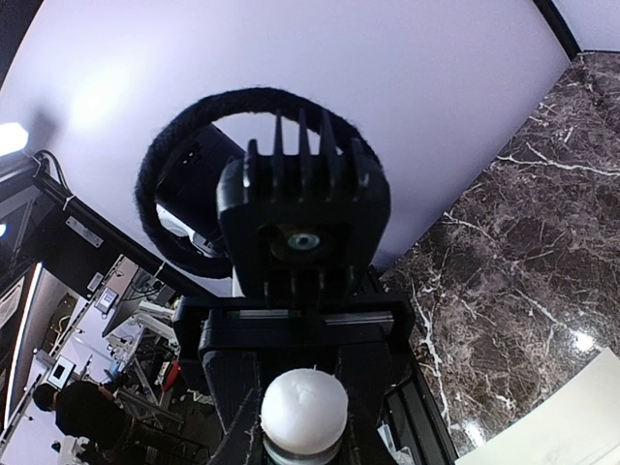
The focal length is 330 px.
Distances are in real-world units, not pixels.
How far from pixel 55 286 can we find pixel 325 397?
638.3cm

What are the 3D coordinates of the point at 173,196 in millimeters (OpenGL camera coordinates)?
(-67, 19, -166)

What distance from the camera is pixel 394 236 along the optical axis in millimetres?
678

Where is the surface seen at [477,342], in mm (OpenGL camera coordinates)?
(239, -149, -391)

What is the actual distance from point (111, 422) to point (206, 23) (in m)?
2.724

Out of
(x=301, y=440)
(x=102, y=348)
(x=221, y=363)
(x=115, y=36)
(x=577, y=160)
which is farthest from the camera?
(x=102, y=348)

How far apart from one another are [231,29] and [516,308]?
62.6 centimetres

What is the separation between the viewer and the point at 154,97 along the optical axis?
537 mm

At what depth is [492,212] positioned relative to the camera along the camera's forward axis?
506 millimetres

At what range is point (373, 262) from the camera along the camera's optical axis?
27.56 inches

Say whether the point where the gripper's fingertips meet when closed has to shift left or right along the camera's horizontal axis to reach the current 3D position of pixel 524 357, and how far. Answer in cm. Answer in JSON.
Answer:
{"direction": "right", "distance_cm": 26.9}

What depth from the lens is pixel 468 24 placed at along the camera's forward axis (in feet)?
1.682

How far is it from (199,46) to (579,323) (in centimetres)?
70.1

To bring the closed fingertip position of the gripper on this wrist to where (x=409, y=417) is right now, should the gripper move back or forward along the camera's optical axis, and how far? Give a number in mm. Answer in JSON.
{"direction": "back", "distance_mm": 21}

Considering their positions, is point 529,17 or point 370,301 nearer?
point 370,301

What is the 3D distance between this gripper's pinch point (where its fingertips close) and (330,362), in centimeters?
3.6

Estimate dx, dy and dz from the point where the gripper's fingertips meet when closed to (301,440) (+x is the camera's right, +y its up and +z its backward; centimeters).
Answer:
(0.0, 0.6, 2.9)

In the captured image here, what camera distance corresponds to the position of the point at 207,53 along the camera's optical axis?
0.514m

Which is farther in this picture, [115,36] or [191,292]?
[191,292]

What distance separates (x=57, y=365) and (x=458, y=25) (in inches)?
147.25

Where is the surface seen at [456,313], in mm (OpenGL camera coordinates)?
(235, -121, -453)

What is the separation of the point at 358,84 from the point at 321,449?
593 millimetres

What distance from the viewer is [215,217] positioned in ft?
0.574

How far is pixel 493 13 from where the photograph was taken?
0.502 metres

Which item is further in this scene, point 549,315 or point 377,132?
point 377,132

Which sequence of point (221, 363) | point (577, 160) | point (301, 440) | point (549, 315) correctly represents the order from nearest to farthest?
point (301, 440), point (221, 363), point (549, 315), point (577, 160)

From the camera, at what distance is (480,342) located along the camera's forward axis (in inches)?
15.21
